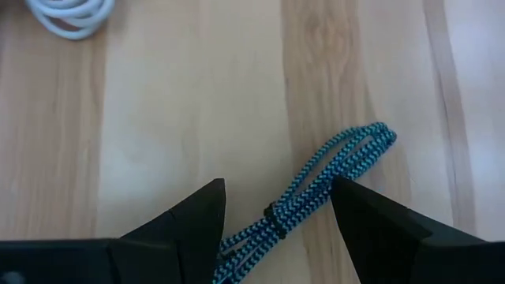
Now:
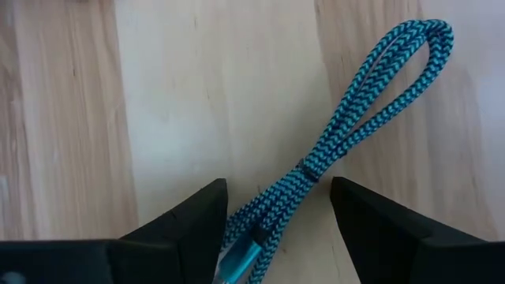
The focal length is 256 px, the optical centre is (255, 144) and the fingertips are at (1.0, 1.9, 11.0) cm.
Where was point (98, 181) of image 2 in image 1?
[57, 211]
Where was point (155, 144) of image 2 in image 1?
[123, 181]
